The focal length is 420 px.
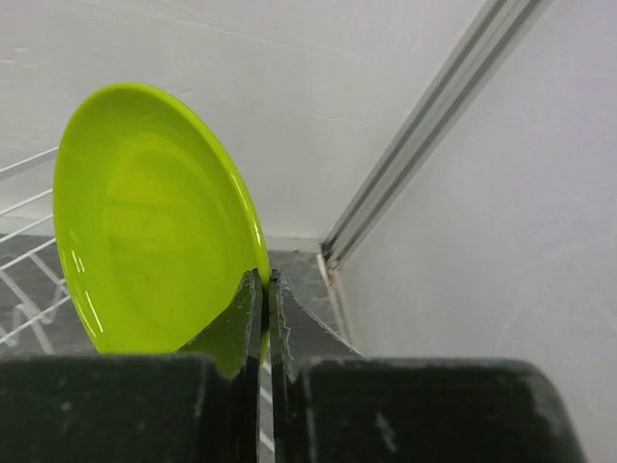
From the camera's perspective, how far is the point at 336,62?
0.364m

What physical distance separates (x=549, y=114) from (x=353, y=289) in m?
0.294

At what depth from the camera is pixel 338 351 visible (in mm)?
82

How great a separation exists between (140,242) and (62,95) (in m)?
0.225

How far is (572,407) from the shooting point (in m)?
0.283

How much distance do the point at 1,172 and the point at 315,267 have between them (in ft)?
1.128

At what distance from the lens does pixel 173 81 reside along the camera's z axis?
345 mm

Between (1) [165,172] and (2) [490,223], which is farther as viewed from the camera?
(2) [490,223]

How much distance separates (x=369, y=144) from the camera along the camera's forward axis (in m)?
0.448

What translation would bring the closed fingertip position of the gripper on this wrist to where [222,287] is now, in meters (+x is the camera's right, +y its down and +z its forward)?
(-0.020, 0.005, 0.017)

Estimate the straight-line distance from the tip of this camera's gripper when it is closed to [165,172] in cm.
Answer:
6.6

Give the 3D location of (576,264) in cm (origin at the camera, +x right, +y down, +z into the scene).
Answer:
(17.6, 2.2, 29.0)

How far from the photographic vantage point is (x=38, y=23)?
0.936ft

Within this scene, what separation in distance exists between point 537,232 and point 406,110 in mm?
174

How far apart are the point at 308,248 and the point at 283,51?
0.268 meters

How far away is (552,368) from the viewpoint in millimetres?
296

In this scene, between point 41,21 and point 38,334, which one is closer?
point 41,21

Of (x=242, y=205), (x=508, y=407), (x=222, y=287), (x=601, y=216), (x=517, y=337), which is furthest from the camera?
(x=517, y=337)

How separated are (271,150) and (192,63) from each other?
0.401ft

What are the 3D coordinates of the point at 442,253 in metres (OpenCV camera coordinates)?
(0.124, 0.020, 0.403)

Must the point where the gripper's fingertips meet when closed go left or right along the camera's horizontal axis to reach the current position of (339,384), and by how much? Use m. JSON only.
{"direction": "right", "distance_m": 0.017}

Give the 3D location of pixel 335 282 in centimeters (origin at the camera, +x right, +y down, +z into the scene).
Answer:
(3.5, 6.7, 55.3)

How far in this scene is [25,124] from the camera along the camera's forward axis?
34.4cm

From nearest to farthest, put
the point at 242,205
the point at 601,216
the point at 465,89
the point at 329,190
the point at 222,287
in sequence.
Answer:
the point at 242,205 → the point at 222,287 → the point at 601,216 → the point at 465,89 → the point at 329,190

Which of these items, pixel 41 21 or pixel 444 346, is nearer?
pixel 41 21

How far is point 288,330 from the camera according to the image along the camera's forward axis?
0.090 m

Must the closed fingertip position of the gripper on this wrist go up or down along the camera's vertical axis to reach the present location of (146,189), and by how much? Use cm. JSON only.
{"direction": "up", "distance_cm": 3.6}
